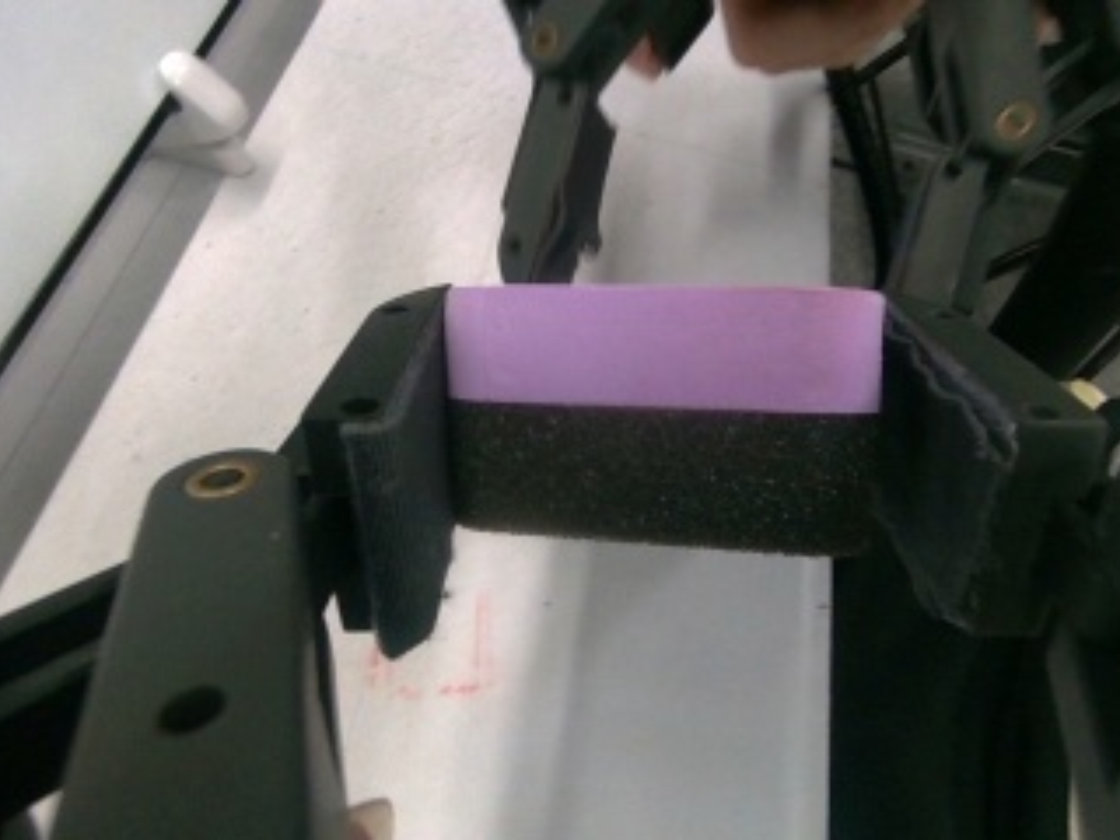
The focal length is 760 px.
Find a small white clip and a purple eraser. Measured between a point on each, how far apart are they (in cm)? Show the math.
Small white clip: at (197, 141), depth ≈ 21.1 cm
Purple eraser: at (554, 344), depth ≈ 9.7 cm
Gap across the image ≈ 12.8 cm
Depth gap = 21.1 − 9.7 = 11.4 cm
Straight-line distance = √(gap across the image² + depth gap²) = √(12.8² + 11.4²) = 17.1 cm
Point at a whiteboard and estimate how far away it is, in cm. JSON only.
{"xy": [15, 92], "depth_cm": 16.6}
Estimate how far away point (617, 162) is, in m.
0.258
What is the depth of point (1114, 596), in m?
0.071
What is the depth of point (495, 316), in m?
0.098
